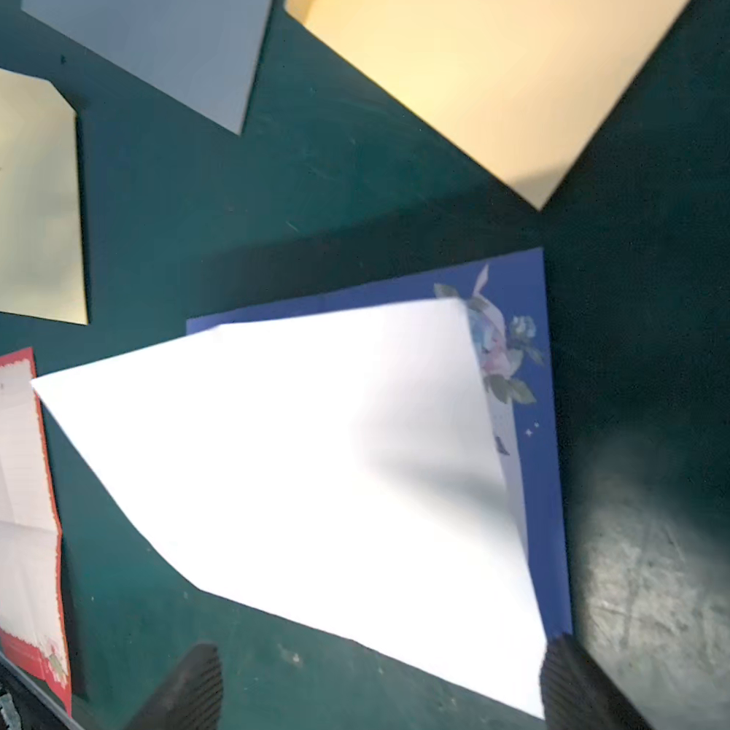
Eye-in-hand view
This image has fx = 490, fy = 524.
[request] If the image were rotated a full 360 degrees, which side would the paper at (x=1, y=117) be on, left or right?
[reply] left
[request] Suppose the image is mirrored so that its top and bottom trade places. Is the cream envelope at (x=512, y=62) then on the right or left side?
[reply] right
